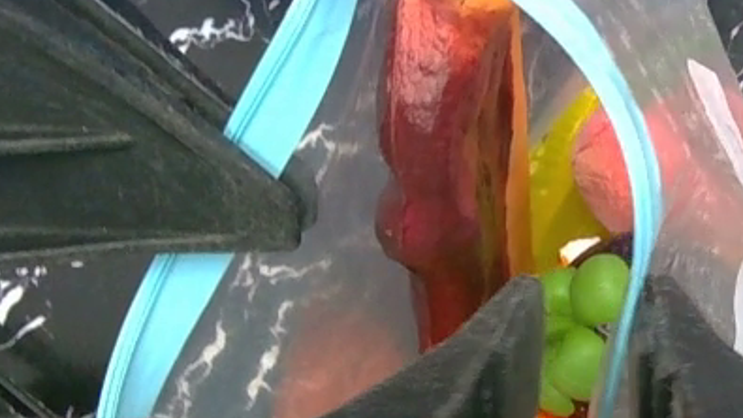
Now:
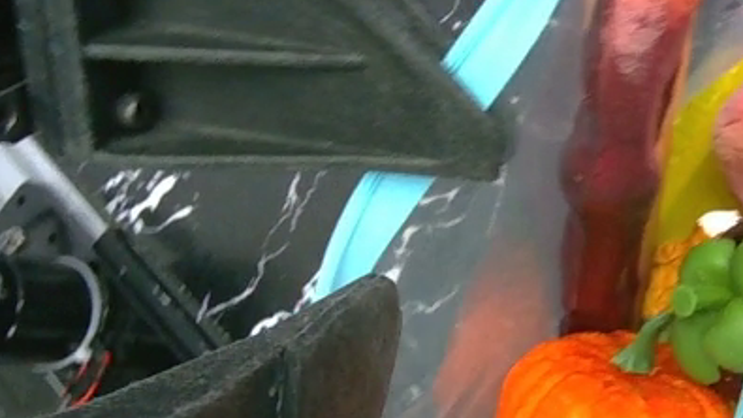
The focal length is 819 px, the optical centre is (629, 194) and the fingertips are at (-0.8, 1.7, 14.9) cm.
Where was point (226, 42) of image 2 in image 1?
out of view
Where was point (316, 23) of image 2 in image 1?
[70, 104]
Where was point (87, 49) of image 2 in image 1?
out of view
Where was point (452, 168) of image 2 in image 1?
[247, 241]
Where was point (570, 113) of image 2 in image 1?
[379, 168]
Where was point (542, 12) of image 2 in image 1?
[323, 69]
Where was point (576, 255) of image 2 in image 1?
[421, 304]
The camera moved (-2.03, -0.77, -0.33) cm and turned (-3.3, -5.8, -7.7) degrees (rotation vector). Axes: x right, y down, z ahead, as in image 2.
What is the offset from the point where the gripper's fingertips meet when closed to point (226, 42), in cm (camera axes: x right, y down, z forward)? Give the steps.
Match in image 1: out of view, so can't triangulate
Depth ≈ 15.7 cm
Right of the camera = (x − centre x) × depth ÷ focal length = (226 − 629) × 15.7 ÷ 819 = -7.7 cm
Down from the camera = (y − centre y) × depth ÷ focal length = (42 − 194) × 15.7 ÷ 819 = -2.9 cm
Offset = (right, down, depth) − fingertips = (-7.7, -2.9, 15.7) − (-0.8, 1.7, 14.9) = (-6.9, -4.6, 0.8) cm
Is that point where the fingertips would close? no
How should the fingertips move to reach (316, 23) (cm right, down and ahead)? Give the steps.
Match in image 1: (70, 104)
Lens distortion: small
Corrected for the turn = (70, 104) rotated by (3.3, 5.8, 7.7) degrees = (198, -2)
Disparity in x = 198 − 316 = -118 px
Pixels from centre = 198 − 629 = -431 px
Depth = (focal length × move right − pixels from centre × move ahead) ÷ disparity = (819 × (-2.03) − (-431) × (-0.33)) ÷ (-118) = (-1662.57 − 142.23) ÷ (-118) = -1804.8 ÷ (-118) = 15.3 cm
Right of the camera = (x − centre x) × depth ÷ focal length = (316 − 629) × 15.3 ÷ 819 = -5.8 cm
Down from the camera = (y − centre y) × depth ÷ focal length = (23 − 194) × 15.3 ÷ 819 = -3.2 cm
Offset = (right, down, depth) − fingertips = (-5.8, -3.2, 15.3) − (-0.8, 1.7, 14.9) = (-5.0, -4.9, 0.4) cm
Is that point where the fingertips would close? no
